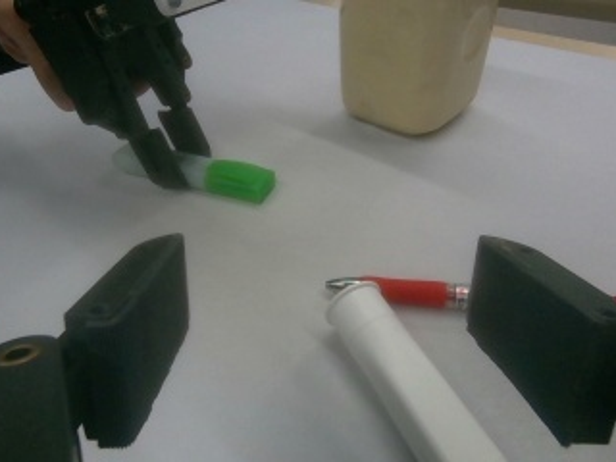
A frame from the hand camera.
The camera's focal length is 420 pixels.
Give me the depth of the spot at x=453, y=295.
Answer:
Somewhere near 7.5 in.
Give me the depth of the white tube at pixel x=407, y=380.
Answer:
Somewhere near 5.9 in.
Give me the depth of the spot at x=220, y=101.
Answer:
Somewhere near 14.4 in.
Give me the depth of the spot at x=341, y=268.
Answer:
Somewhere near 8.5 in.
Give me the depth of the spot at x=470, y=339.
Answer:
Somewhere near 7.2 in.
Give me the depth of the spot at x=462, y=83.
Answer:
Somewhere near 11.5 in.
